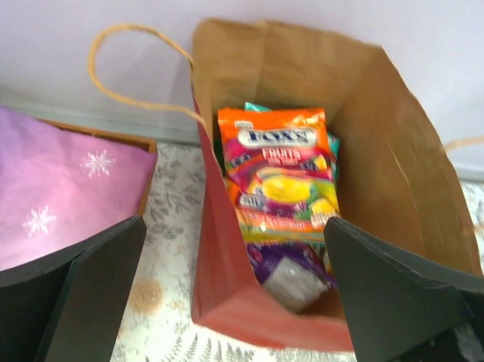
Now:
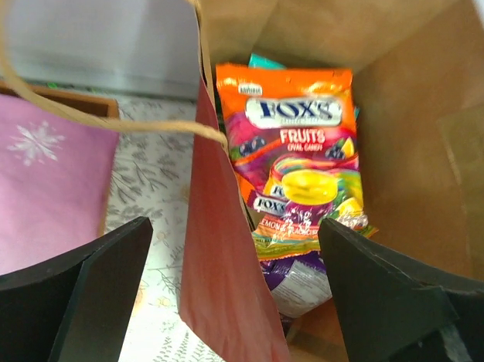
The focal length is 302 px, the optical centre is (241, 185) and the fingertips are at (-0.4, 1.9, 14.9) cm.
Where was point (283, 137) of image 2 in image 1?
[264, 153]
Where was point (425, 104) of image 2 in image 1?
[377, 129]
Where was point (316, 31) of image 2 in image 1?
[292, 84]
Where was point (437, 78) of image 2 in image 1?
[379, 108]
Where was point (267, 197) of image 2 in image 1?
[249, 194]
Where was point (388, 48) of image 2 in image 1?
[346, 92]
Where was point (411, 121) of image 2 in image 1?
[371, 142]
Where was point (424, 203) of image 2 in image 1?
[390, 206]
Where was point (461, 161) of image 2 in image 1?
[405, 167]
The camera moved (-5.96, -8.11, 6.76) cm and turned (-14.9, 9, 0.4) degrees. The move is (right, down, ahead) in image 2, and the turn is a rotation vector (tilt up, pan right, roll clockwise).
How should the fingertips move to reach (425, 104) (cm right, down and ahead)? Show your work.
Match in image 1: (377, 129)
Lens distortion: small
With the camera's turn undone = (377, 129) rotated by (14.9, -9, -0.4) degrees = (331, 47)
Shift in x = 331 − 425 = -94 px
Pixels from centre = 331 − 241 = 90 px
Depth = (focal length × move right − pixels from centre × move ahead) ÷ shift = (302 × (-5.96) − 90 × 6.76) ÷ (-94) = (-1799.92 − 608.4) ÷ (-94) = -2408.32 ÷ (-94) = 25.6 cm
Right of the camera ≈ 15.9 cm
Down from the camera ≈ -7.0 cm
Offset = (right, down, depth) − fingertips = (15.9, -7.0, 25.6) − (-0.4, 1.9, 14.9) = (16.3, -8.9, 10.7) cm
Between the fingers? no
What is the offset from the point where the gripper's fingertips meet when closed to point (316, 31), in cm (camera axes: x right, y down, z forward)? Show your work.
Match in image 1: (292, 84)
Lens distortion: small
With the camera's turn undone = (292, 84) rotated by (14.9, -9, -0.4) degrees = (246, -12)
Shift in x = 246 − 316 = -70 px
Pixels from centre = 246 − 241 = 5 px
Depth = (focal length × move right − pixels from centre × move ahead) ÷ shift = (302 × (-5.96) − 5 × 6.76) ÷ (-70) = (-1799.92 − 33.8) ÷ (-70) = -1833.72 ÷ (-70) = 26.2 cm
Right of the camera ≈ 6.6 cm
Down from the camera ≈ -13.7 cm
Offset = (right, down, depth) − fingertips = (6.6, -13.7, 26.2) − (-0.4, 1.9, 14.9) = (7.0, -15.6, 11.3) cm
Between the fingers? no
